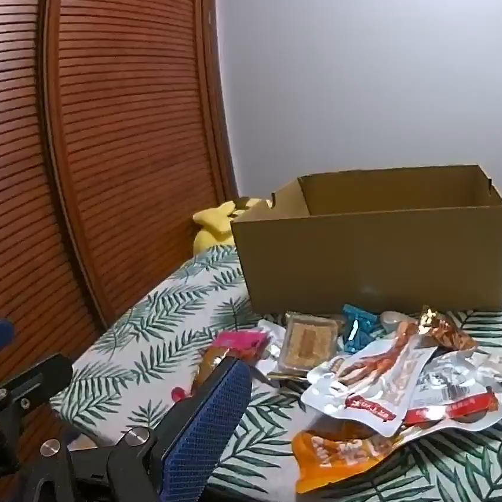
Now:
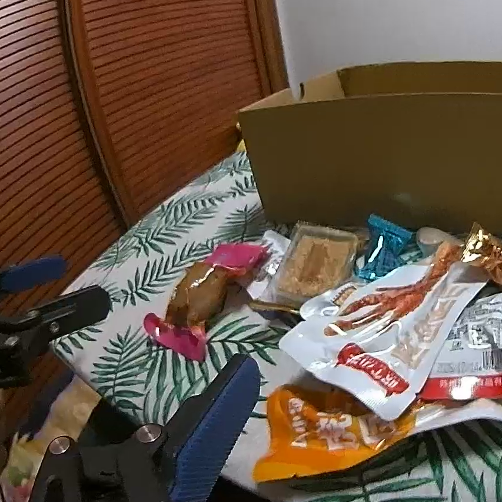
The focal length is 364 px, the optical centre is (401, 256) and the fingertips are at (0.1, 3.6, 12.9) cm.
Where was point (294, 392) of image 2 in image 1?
[313, 433]
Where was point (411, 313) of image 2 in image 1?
[389, 371]
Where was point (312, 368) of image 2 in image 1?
[328, 412]
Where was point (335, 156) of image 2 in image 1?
[313, 261]
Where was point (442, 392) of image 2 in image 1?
[419, 417]
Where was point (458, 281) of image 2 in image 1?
[417, 347]
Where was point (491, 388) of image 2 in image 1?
[451, 411]
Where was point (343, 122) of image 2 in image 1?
[319, 235]
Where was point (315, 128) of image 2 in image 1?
[297, 240]
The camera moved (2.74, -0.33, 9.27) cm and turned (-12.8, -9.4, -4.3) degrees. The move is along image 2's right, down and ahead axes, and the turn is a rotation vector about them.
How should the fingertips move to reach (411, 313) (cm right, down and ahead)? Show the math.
Same point in image 1: (389, 371)
Lens distortion: small
Without the rotation = (389, 371) rotated by (12.8, 9.4, 4.3) degrees = (443, 288)
Disparity in x = 443 − 411 = 32 px
Pixels from centre = 443 − 401 = 42 px
Depth = (focal length × move right − pixels from centre × move ahead) / disparity = (364 × 2.74 − 42 × 9.27) / 32 = (997.36 − 389.34) / 32 = 608.02 / 32 = 19.0 cm
Right of the camera = (x − centre x) × depth / focal length = (411 − 401) × 19.0 / 364 = 0.5 cm
Down from the camera = (y − centre y) × depth / focal length = (313 − 256) × 19.0 / 364 = 3.0 cm
Offset = (right, down, depth) − fingertips = (0.5, 3.0, 19.0) − (0.1, 3.6, 12.9) = (0.4, -0.6, 6.1) cm
Between the fingers? no
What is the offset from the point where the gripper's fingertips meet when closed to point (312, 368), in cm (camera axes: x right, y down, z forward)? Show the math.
Same point in image 1: (328, 412)
Lens distortion: significant, but it mostly cancels in the depth
Without the rotation = (328, 412) rotated by (12.8, 9.4, 4.3) degrees = (384, 317)
Disparity in x = 384 − 312 = 72 px
Pixels from centre = 384 − 401 = -17 px
Depth = (focal length × move right − pixels from centre × move ahead) / disparity = (364 × 2.74 − (-17) × 9.27) / 72 = (997.36 − (-157.59)) / 72 = 1154.95 / 72 = 16.0 cm
Right of the camera ≈ -4.1 cm
Down from the camera ≈ 5.2 cm
Offset = (right, down, depth) − fingertips = (-4.1, 5.2, 16.0) − (0.1, 3.6, 12.9) = (-4.2, 1.6, 3.1) cm
Between the fingers? no
